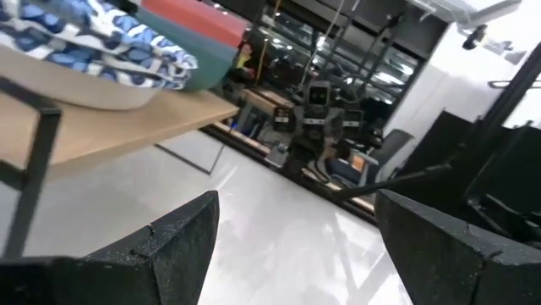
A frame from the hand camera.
Between the point at column 492, row 242 and the point at column 150, row 135, which is nearer the lens?
Answer: Of the point at column 150, row 135 and the point at column 492, row 242, the one in front from the camera's view is the point at column 492, row 242.
Between the point at column 178, row 200 and the point at column 123, row 113, which is nearer the lens?
Answer: Of the point at column 123, row 113 and the point at column 178, row 200, the one in front from the camera's view is the point at column 123, row 113.
Between the point at column 300, row 189 and the point at column 118, row 270, which is nearer the lens?
Answer: Of the point at column 118, row 270 and the point at column 300, row 189, the one in front from the camera's view is the point at column 118, row 270.
What depth does the camera see the point at column 439, row 207 at?
Answer: The camera sees the point at column 439, row 207 at a depth of 73.3 cm.
how far away is the point at column 150, row 135 from the point at column 300, row 189
Answer: Taking depth into account, the point at column 300, row 189 and the point at column 150, row 135 are 56.6 cm apart.
how far between the point at column 439, row 207 and the point at column 118, row 270
Answer: The Euclidean distance from the point at column 439, row 207 to the point at column 118, row 270 measures 84.3 cm.
how far is the point at column 123, row 113 from the point at column 178, row 200 in real life
Answer: The direct distance between the point at column 178, row 200 and the point at column 123, row 113 works out to 22.0 cm.
